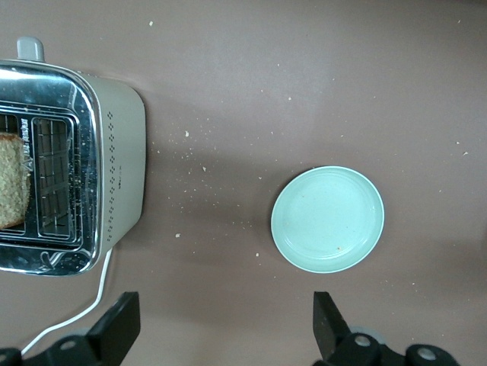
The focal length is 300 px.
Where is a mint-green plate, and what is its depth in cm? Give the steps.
Pixel: (327, 220)
Edges: (271, 219), (383, 219)
Size in pixels = 383 - 271 = 112 px
Physical size: about 19.9 cm
Distance from the camera = focal length * physical size / size in pixels = 300 * 19.9 / 112 = 53.3 cm
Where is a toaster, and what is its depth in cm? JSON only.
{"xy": [78, 122], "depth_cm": 31.3}
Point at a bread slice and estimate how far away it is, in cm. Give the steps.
Pixel: (14, 175)
Edges: (14, 134), (14, 225)
Size in pixels = 225 - 134 = 91 px
Physical size: about 10.5 cm
Distance from the camera = focal length * physical size / size in pixels = 300 * 10.5 / 91 = 34.6 cm
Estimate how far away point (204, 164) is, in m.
0.51
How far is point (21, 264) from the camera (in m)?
0.35
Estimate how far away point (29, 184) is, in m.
0.33
